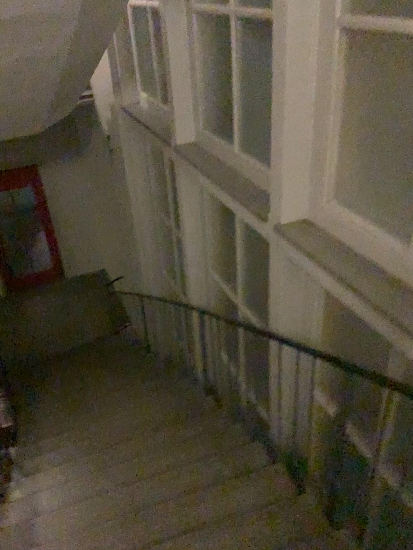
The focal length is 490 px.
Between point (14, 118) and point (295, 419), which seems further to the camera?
point (14, 118)

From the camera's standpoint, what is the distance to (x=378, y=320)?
2.03m

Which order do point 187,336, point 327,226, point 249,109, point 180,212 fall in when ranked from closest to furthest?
point 327,226 < point 249,109 < point 180,212 < point 187,336

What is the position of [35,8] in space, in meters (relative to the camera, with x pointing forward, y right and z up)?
(2.74, -0.97, 1.51)

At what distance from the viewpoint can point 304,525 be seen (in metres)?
2.23

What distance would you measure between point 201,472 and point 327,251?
1535 mm

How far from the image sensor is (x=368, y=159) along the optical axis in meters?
2.14

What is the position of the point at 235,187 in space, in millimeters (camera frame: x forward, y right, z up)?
(3262, 194, 588)

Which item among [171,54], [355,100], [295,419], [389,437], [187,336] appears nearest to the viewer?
[355,100]

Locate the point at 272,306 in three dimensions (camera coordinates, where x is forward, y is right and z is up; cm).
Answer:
(304, 41, -20)

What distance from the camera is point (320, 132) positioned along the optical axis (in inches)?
92.3

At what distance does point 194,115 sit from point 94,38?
2.97ft

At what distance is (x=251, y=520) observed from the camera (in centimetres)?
235

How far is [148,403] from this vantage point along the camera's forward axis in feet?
14.3

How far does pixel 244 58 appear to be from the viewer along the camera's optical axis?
111 inches

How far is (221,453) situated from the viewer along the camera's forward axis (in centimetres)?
310

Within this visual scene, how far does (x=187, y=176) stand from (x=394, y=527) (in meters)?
2.92

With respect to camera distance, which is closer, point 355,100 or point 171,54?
point 355,100

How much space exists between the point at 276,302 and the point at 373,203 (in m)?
1.01

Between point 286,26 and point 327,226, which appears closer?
point 286,26

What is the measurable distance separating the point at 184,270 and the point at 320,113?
2542 mm

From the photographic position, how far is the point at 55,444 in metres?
3.82

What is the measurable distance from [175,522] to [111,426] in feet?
5.48
